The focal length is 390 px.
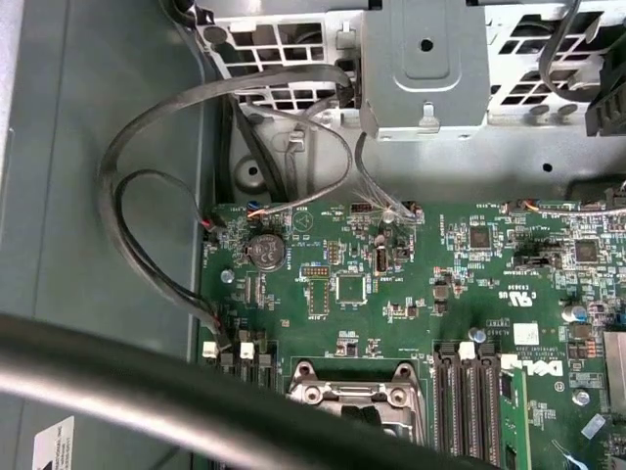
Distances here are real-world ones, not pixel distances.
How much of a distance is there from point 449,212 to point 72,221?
18.8cm

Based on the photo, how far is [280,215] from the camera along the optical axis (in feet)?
0.768

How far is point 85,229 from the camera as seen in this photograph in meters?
0.131

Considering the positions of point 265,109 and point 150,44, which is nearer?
point 150,44

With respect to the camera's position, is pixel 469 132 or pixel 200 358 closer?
pixel 469 132

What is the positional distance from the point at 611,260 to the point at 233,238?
8.57 inches

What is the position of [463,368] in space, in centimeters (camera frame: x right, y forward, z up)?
(8.1, 20.7, -6.9)

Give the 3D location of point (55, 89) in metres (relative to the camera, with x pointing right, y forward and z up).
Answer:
(-0.078, 0.116, 0.046)

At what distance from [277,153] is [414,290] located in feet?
0.409

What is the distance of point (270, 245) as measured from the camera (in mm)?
226

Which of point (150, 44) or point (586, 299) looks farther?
point (586, 299)

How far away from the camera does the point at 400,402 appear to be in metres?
0.207

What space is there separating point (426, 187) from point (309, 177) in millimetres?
75

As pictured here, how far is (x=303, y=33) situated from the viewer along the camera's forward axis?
0.176 meters

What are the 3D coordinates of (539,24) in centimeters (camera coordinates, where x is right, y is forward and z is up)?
(9.9, 16.7, 9.4)

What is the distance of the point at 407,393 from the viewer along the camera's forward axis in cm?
20.8

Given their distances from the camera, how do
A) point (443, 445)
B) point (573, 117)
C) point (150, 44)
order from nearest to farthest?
point (150, 44) < point (443, 445) < point (573, 117)

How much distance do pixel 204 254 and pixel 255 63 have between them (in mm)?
112

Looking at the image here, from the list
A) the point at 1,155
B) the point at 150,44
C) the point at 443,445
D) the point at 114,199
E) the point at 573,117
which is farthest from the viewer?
the point at 573,117

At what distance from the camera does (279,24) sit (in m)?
0.170

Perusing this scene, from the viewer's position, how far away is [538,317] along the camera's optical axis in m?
0.214

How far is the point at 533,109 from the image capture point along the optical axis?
24.1 cm

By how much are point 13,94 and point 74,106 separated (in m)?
0.025
